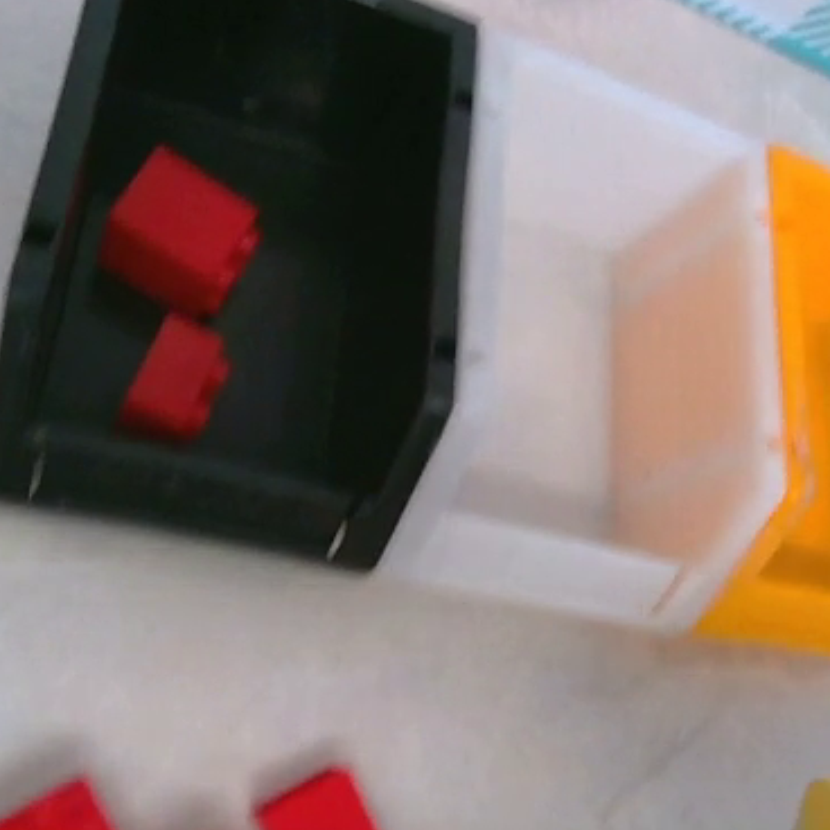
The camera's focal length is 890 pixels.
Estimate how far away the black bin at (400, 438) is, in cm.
23.9
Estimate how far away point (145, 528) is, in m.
0.287
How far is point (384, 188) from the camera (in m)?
0.316
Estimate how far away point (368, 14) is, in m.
0.284
